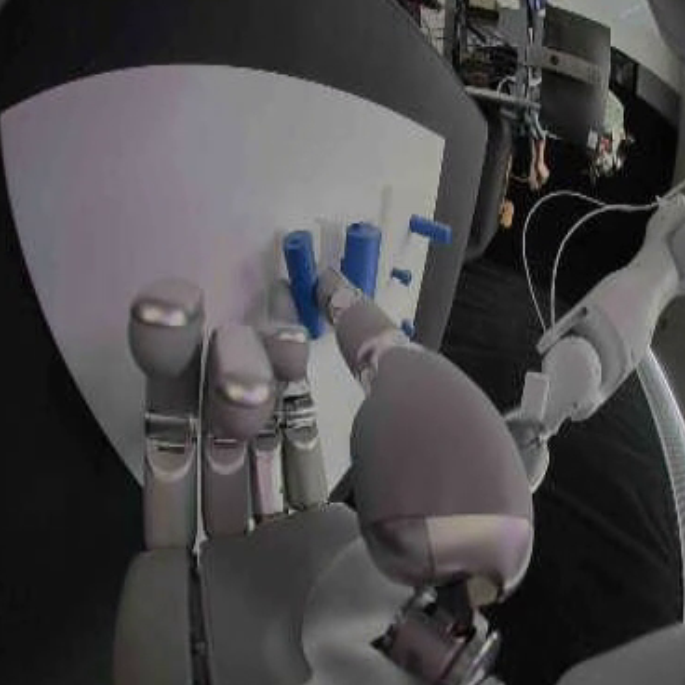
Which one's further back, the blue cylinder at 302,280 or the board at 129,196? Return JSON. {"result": "blue cylinder"}
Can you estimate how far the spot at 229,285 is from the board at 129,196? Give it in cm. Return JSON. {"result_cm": 6.0}
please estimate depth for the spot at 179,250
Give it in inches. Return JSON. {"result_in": 3.5}
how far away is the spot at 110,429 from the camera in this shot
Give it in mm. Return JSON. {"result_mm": 80}
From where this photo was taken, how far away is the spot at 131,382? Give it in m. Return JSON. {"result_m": 0.086}
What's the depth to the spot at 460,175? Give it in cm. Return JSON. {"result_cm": 39.9}
